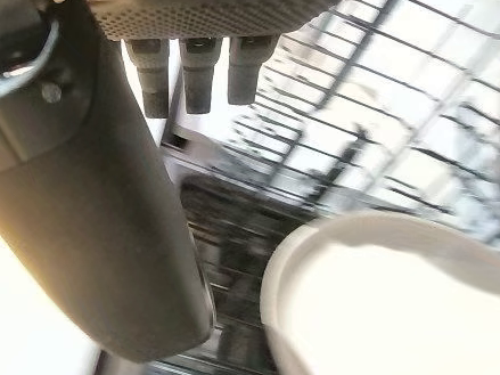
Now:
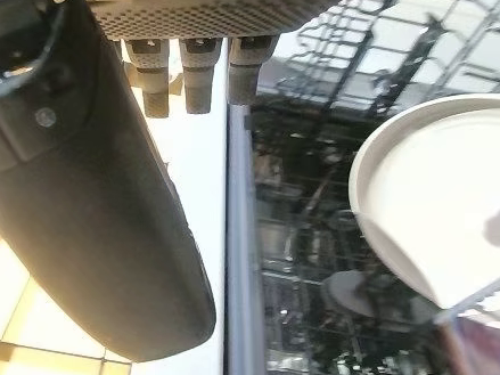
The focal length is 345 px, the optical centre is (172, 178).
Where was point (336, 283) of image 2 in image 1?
out of view
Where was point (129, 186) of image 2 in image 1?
on the gripper
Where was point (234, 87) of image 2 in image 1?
on the gripper
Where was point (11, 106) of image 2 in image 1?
on the gripper
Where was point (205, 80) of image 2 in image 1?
on the gripper
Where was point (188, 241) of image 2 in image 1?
on the gripper
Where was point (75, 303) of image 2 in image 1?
on the gripper
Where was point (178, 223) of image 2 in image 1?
on the gripper
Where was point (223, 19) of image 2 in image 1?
on the gripper
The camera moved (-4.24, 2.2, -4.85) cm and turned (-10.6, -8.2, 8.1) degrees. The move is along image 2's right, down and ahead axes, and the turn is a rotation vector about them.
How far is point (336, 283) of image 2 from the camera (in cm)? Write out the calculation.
Same point in image 1: out of view, so can't triangulate
Depth: about 37.4 cm
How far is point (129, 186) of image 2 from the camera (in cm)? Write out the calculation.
Same point in image 1: it moves with the camera, so can't triangulate
Depth: about 6.3 cm
